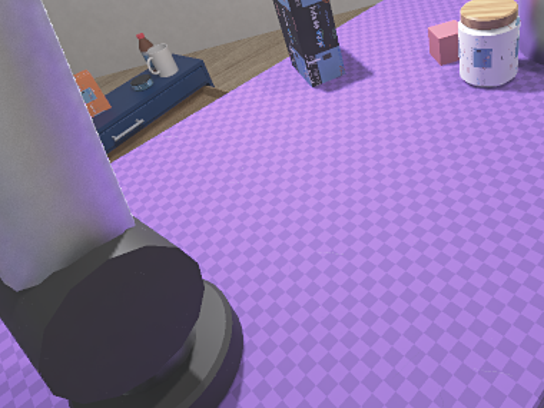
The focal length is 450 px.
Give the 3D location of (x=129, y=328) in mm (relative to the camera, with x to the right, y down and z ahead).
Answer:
(-83, 74, 300)

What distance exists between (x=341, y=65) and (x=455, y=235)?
357mm

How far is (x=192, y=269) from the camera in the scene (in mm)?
318

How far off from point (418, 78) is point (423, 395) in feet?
1.43

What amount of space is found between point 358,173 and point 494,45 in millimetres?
233

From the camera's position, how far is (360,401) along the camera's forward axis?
1.110 feet

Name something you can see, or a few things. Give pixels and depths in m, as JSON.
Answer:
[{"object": "jar", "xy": [488, 40], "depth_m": 0.494}, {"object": "cube", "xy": [444, 42], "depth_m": 0.588}]

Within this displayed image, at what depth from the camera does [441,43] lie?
23.19 inches

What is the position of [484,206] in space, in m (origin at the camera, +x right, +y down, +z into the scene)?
(0.209, 0.003, 0.418)

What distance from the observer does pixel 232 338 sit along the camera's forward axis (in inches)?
14.89

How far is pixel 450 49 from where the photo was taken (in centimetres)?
59.6

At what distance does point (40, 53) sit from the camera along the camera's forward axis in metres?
0.23

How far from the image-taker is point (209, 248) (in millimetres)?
497

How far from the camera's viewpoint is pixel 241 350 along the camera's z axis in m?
0.39
